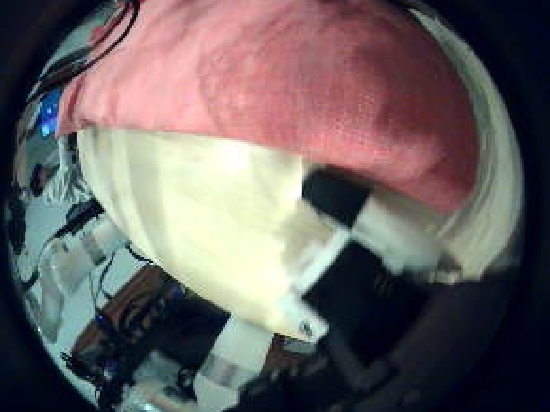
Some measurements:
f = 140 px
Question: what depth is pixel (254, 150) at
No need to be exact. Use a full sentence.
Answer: Seen from the camera, pixel (254, 150) lies at a depth of 71 millimeters.

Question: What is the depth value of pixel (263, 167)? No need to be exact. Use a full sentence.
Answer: Pixel (263, 167) lies at roughly 74 millimeters from the camera.

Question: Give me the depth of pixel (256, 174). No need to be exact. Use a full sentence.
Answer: Measured from the camera, pixel (256, 174) is 77 millimeters away.

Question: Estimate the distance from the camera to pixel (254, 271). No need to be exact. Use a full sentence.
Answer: From the viewpoint of this photo, pixel (254, 271) is 116 millimeters away.

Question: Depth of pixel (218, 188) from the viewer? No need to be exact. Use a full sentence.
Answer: The distance between the lens and pixel (218, 188) is 87 millimeters.

